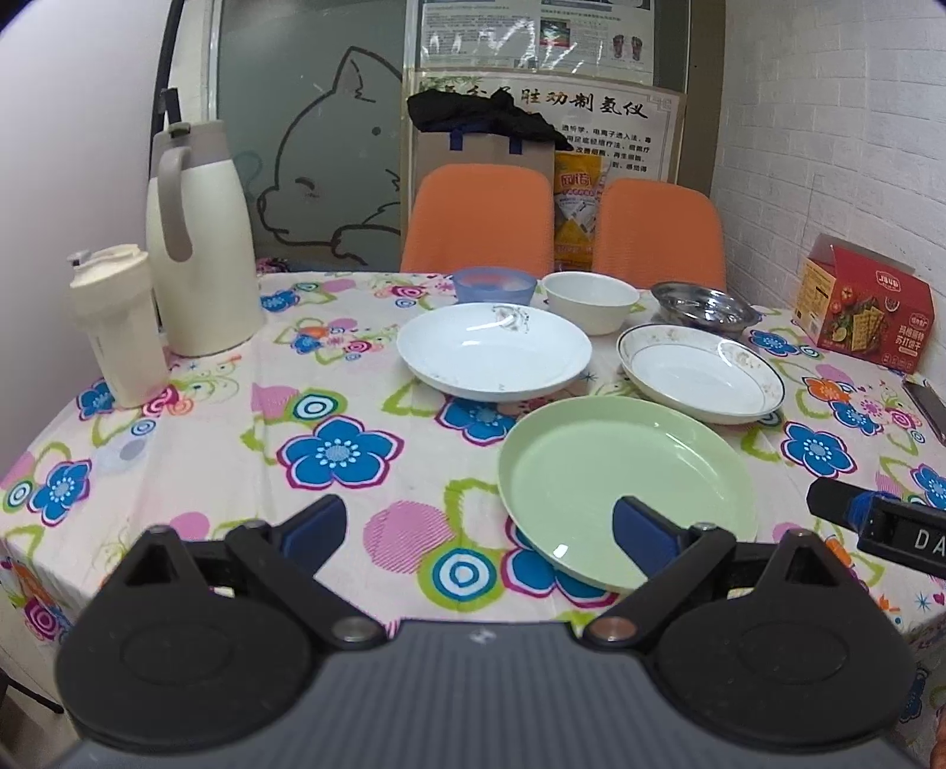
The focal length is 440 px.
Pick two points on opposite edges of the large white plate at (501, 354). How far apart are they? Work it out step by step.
Actual span ≈ 17.1 cm
Edge pixels: (397, 345), (589, 359)
Apparent span = √((589 − 397)² + (359 − 345)²) = 193 px
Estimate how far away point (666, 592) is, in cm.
6.9
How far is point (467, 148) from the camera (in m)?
1.158
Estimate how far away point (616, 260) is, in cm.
101.6
